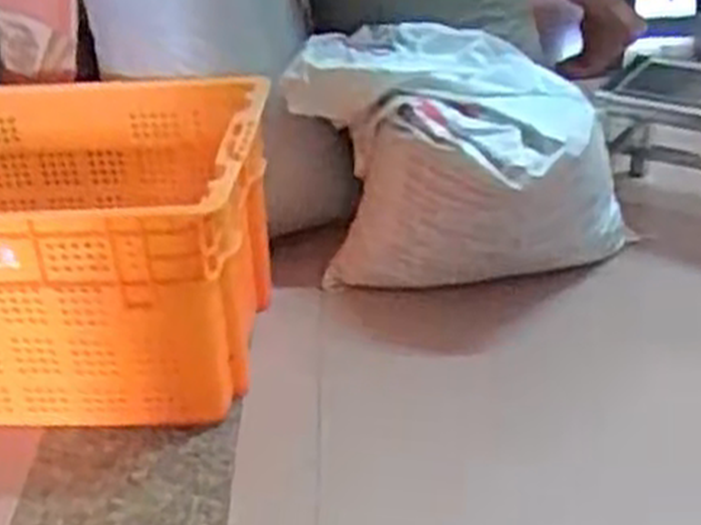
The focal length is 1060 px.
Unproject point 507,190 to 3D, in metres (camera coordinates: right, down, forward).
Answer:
(0.204, -0.094, 1.391)

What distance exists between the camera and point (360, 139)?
1534mm

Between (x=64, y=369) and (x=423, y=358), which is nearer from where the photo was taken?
(x=64, y=369)

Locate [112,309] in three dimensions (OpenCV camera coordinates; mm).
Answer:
(-273, 54, 1218)

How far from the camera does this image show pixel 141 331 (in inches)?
48.42

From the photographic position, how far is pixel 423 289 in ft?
5.181

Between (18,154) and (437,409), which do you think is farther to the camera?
(437,409)

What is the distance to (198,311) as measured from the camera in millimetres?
1196

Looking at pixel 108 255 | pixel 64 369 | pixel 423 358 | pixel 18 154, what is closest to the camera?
pixel 108 255

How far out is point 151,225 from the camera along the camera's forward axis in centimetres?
113.5

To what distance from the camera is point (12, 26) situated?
5.137ft

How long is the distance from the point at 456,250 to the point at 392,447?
0.548m

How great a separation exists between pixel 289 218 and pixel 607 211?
0.487 meters

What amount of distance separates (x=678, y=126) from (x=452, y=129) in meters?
0.456

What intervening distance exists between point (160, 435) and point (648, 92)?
1009 millimetres

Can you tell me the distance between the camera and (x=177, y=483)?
125.0 centimetres

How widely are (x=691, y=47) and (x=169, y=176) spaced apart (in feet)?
5.030

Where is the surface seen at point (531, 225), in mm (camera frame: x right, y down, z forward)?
(249, -51, 1466)

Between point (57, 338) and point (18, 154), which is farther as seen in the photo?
point (18, 154)

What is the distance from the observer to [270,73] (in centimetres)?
146.2

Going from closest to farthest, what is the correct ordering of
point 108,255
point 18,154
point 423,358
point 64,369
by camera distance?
point 108,255 → point 64,369 → point 18,154 → point 423,358

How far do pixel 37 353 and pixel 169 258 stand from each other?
24.3cm

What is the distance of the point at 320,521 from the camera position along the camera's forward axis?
194.5 centimetres
